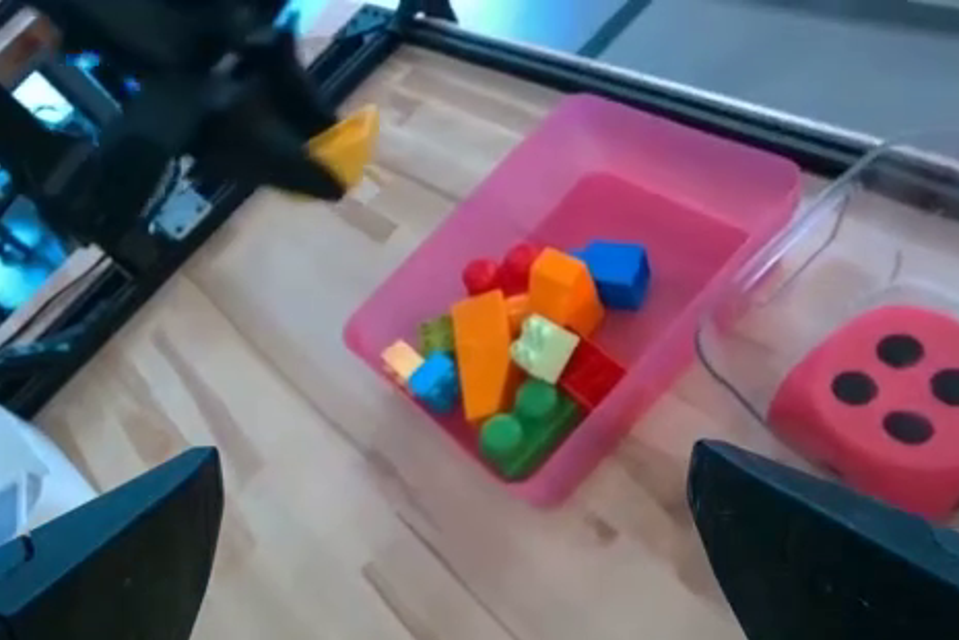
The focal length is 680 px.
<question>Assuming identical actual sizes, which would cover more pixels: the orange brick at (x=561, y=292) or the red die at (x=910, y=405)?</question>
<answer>the red die</answer>
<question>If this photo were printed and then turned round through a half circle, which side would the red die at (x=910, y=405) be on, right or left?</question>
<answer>left</answer>
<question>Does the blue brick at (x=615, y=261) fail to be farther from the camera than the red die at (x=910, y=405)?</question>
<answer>no</answer>
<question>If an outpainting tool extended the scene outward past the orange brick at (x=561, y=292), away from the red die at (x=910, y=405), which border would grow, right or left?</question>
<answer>left</answer>
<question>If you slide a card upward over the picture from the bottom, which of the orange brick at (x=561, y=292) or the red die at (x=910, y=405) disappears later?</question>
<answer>the orange brick</answer>
